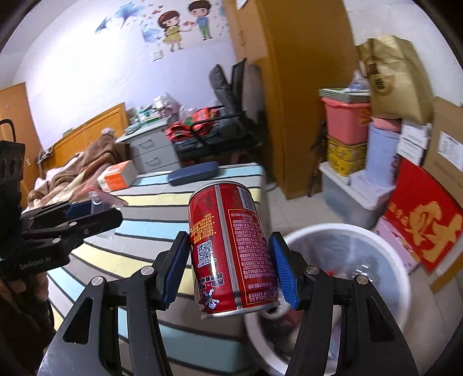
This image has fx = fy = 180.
[request] Estimate depth: the spot at (103, 205).
[A] 26.4 centimetres [B] 51.2 centimetres [C] 13.6 centimetres
[reply] C
[request] Tell me the distance between the spot at (345, 228) and the spot at (227, 344).
[A] 14.0 centimetres [B] 23.8 centimetres
[reply] B
[request] Tell me the distance between the camera and the spot at (141, 209).
[A] 19.6 centimetres [B] 88.4 centimetres [C] 41.7 centimetres
[reply] C
[request] What's the distance from my viewpoint to the spot at (317, 94)?
[A] 45.6 centimetres [B] 69.3 centimetres
[reply] B
[request] The spot at (345, 228) or the spot at (227, 344): which one is farther away from the camera?
[A] the spot at (227, 344) [B] the spot at (345, 228)
[reply] B
[request] Estimate how far from the lens the spot at (331, 235) is.
[A] 24.8 centimetres [B] 5.9 centimetres [C] 15.3 centimetres [D] 9.5 centimetres
[reply] A
